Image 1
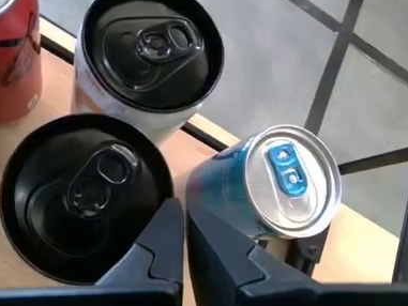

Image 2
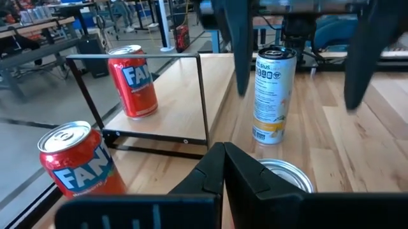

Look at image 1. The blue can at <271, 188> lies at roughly 15.9 cm from the camera.
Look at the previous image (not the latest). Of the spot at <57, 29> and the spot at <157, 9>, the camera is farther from the spot at <57, 29>.
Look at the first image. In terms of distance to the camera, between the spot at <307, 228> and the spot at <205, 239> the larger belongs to the spot at <307, 228>.
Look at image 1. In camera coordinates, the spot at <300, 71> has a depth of 165.1 cm.
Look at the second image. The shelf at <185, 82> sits 51.2 cm from the camera.
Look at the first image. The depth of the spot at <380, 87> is 185.3 cm.
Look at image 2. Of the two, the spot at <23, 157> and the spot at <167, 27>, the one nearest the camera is the spot at <23, 157>.
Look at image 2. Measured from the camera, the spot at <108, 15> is 482.2 cm away.
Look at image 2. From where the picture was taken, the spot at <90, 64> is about 327.8 cm away.
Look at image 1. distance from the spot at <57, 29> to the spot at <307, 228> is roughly 24.2 cm
